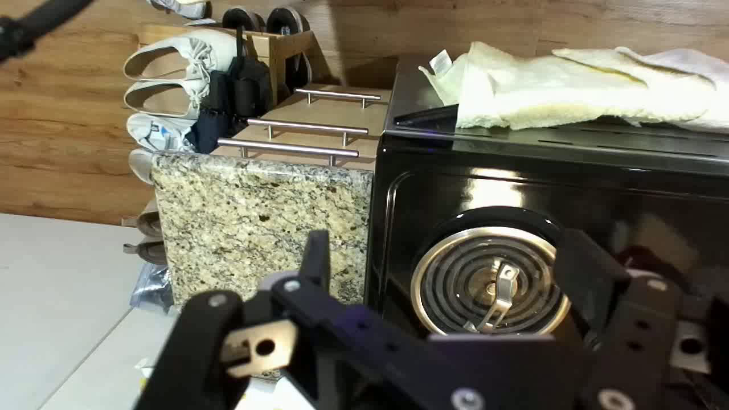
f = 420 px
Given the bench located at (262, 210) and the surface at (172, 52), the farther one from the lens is the surface at (172, 52).
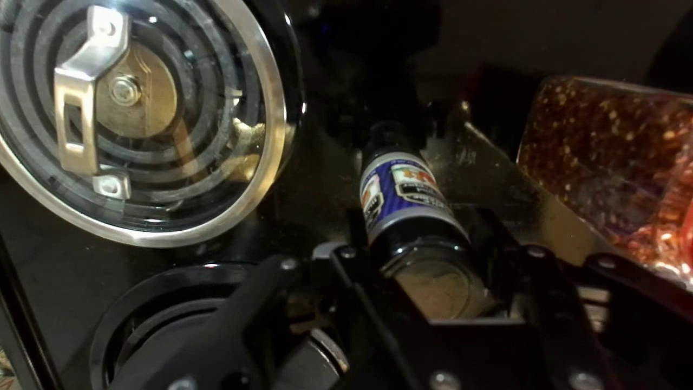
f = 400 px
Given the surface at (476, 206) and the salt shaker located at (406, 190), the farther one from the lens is the surface at (476, 206).
